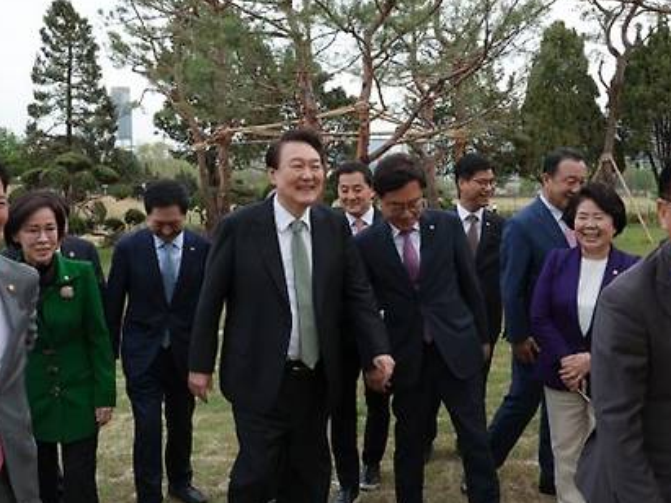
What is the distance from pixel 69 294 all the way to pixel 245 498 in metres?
1.14

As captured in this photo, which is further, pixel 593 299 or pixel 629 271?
pixel 593 299

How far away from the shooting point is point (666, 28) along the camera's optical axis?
29.5m

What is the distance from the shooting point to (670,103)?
97.1 ft

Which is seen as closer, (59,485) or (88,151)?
(59,485)

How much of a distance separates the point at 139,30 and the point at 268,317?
539 inches

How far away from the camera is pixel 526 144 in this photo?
95.5 feet

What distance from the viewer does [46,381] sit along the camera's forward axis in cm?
306

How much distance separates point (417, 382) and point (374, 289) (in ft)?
1.62

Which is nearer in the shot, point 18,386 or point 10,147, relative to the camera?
point 18,386

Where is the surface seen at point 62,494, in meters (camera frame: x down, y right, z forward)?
(1.07, -1.21, 3.29)

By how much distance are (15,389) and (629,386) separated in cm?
175

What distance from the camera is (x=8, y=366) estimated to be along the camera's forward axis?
2.21 m

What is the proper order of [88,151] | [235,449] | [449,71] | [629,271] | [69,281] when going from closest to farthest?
[629,271] < [69,281] < [235,449] < [449,71] < [88,151]

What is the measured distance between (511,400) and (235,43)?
30.3ft

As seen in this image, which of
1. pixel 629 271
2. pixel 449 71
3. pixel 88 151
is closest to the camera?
pixel 629 271

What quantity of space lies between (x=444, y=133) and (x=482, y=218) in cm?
792

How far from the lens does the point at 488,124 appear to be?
14.0 m

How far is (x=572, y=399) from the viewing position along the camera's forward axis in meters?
3.68

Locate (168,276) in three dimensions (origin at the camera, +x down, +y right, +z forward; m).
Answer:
(0.14, -0.90, 4.04)

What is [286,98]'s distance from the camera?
13.2 metres

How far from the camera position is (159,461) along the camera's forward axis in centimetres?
381

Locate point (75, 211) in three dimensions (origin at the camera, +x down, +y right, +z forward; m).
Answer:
(-1.21, -7.84, 22.35)
